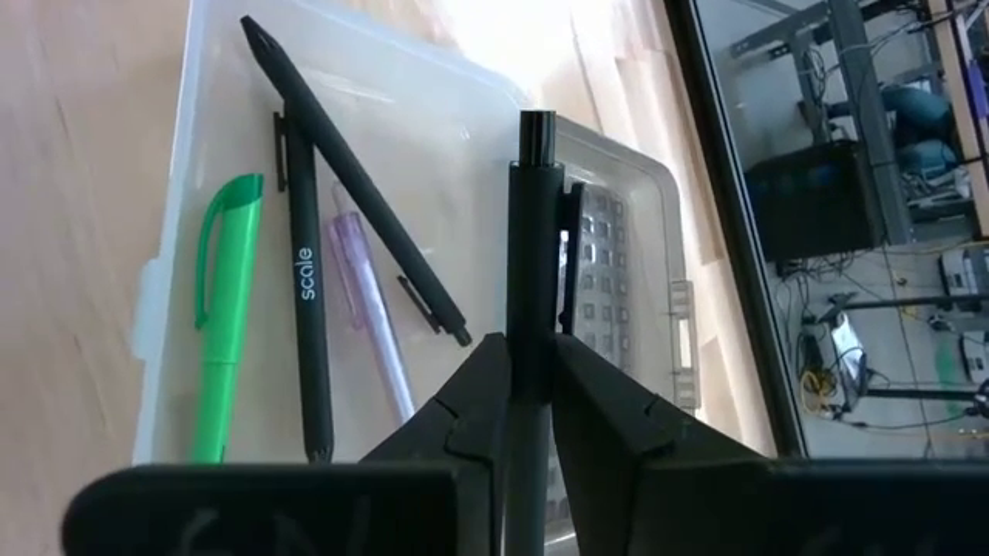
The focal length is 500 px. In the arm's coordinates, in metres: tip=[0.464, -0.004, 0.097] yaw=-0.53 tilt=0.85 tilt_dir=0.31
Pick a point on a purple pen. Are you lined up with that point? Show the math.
Purple pen: at (371, 301)
Spot straight below the gripper: (348, 375)
Offset right in the picture ≈ 0.005 m
Offset up in the picture ≈ 0.029 m
Picture right, in the arm's axes = (cos(yaw), sin(yaw)) = (cos(-0.53), sin(-0.53)) = (0.863, -0.506)
Picture up, in the arm's axes = (-sin(yaw), cos(yaw)) = (0.506, 0.863)
Move = offset right * picture right + offset up * picture up = 0.005 * (0.863, -0.506) + 0.029 * (0.506, 0.863) = (0.019, 0.022) m
New position = tip + move = (0.464, -0.004) + (0.019, 0.022) = (0.483, 0.018) m
Length of the move = sqrt(0.019^2 + 0.022^2) = 0.029 m
Lined up (within 0.02 m)? 0.029 >= 0.02, so no
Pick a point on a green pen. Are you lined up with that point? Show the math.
Green pen: at (221, 309)
Spot straight below the gripper: (348, 375)
Offset right in the picture ≈ -0.049 m
Offset up in the picture ≈ 0.019 m
Picture right, in the arm's axes = (cos(yaw), sin(yaw)) = (cos(-0.53), sin(-0.53)) = (0.863, -0.506)
Picture up, in the arm's axes = (-sin(yaw), cos(yaw)) = (0.506, 0.863)
Move = offset right * picture right + offset up * picture up = -0.049 * (0.863, -0.506) + 0.019 * (0.506, 0.863) = (-0.033, 0.041) m
New position = tip + move = (0.464, -0.004) + (-0.033, 0.041) = (0.431, 0.037) m
Length of the move = sqrt((-0.033)^2 + 0.041^2) = 0.053 m
Lined up (within 0.02 m)? 0.053 >= 0.02, so no
